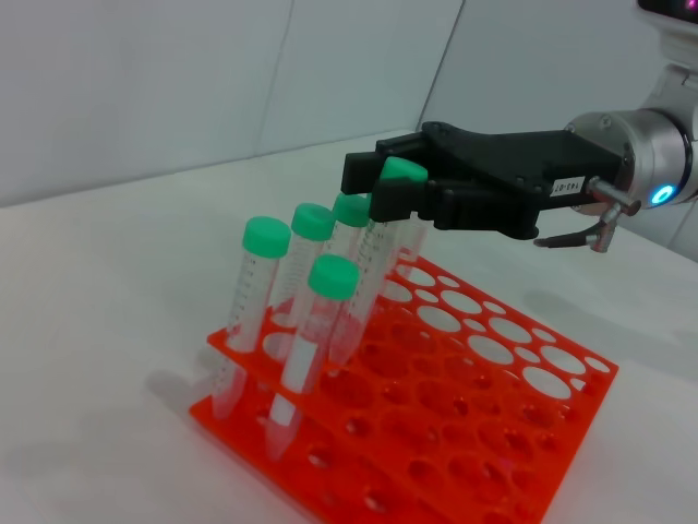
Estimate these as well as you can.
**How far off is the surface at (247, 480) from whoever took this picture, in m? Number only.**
0.323

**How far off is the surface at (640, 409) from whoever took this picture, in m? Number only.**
0.501

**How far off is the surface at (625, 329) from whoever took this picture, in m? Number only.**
0.620

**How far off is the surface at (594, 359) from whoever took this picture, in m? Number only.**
0.448

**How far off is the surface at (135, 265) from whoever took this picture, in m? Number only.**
0.453

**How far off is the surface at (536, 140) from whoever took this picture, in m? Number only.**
0.349

